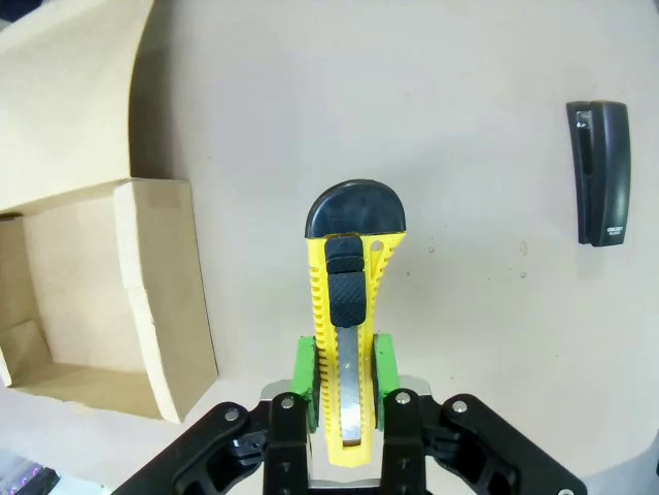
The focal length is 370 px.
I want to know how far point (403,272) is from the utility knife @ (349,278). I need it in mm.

About 171 millimeters, straight-line.

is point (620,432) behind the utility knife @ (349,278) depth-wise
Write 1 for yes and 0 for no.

1

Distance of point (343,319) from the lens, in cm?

12.9 centimeters.

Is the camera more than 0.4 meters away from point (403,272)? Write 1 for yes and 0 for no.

0

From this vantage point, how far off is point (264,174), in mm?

Approximately 289 millimeters.

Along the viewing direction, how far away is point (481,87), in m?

Its depth is about 0.256 meters.

